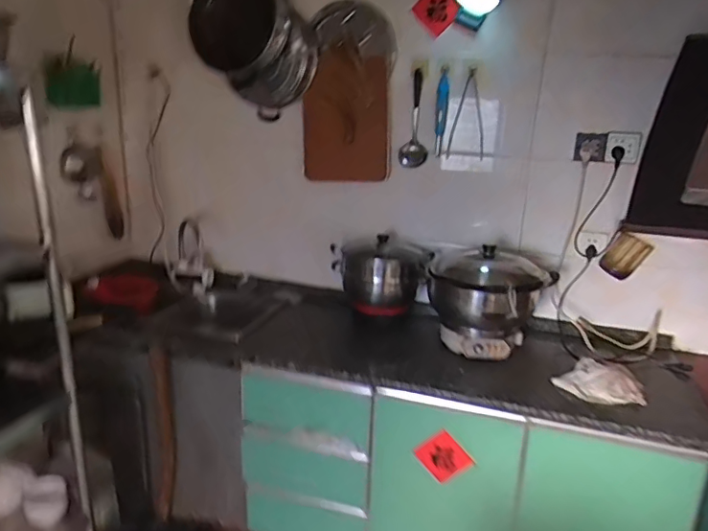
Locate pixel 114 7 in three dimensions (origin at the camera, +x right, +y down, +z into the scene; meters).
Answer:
(-0.959, -1.033, 2.106)

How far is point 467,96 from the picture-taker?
179.3 centimetres

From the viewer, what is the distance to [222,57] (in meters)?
1.854

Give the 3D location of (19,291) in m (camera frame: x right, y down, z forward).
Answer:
(-1.018, 0.080, 1.590)

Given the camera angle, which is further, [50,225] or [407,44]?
[407,44]

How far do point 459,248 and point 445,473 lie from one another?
0.717m

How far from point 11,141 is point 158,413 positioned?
3.269ft

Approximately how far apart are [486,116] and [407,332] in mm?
797

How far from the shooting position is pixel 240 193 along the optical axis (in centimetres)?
206.6

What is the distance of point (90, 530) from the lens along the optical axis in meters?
1.682

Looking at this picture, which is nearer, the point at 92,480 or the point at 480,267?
the point at 480,267

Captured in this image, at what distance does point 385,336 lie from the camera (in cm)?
199.6

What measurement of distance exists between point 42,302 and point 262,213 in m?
0.817

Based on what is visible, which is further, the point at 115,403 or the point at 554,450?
the point at 115,403

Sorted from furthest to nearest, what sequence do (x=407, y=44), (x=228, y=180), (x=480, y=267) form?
1. (x=228, y=180)
2. (x=407, y=44)
3. (x=480, y=267)

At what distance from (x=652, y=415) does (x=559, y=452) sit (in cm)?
24.2

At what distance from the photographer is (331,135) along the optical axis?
1874 millimetres

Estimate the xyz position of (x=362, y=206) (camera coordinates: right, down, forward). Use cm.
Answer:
(2.8, -20.4, 185.5)

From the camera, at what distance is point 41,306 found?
1.591 m

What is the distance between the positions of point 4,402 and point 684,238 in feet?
7.016

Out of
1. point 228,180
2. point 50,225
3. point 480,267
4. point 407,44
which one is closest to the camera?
point 50,225

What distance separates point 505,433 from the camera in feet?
4.599

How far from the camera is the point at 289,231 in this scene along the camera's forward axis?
6.691 feet
